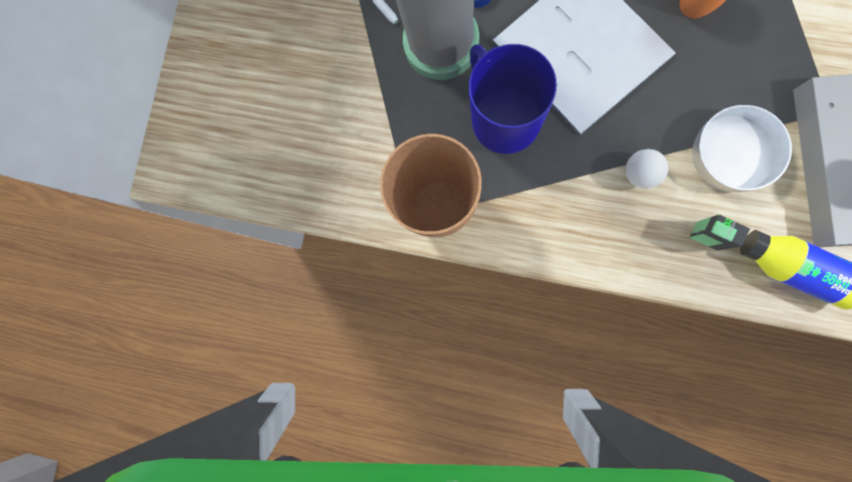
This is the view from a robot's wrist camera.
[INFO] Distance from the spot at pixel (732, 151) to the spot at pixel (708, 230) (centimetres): 11.0
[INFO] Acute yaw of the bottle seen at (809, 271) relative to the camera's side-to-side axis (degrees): 26
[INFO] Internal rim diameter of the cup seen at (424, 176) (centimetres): 8.8
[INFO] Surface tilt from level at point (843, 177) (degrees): 0
